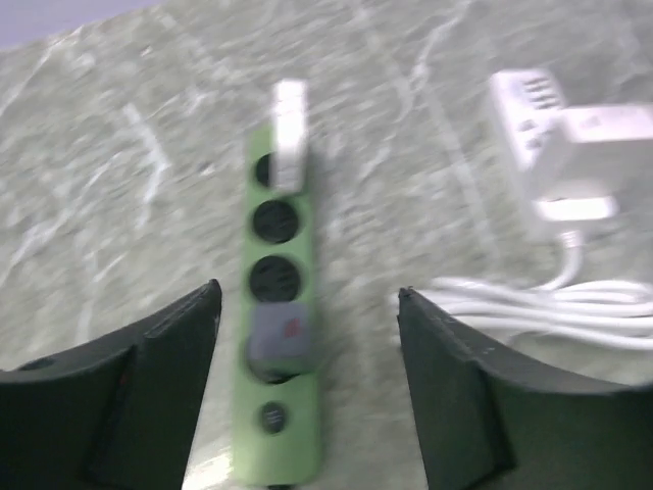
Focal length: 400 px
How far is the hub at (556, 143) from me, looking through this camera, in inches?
9.5 inches.
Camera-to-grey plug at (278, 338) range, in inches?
7.5 inches.
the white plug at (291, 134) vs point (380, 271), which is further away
Point (380, 271).
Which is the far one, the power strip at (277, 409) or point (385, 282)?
Point (385, 282).
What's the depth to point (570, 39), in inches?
16.3 inches.
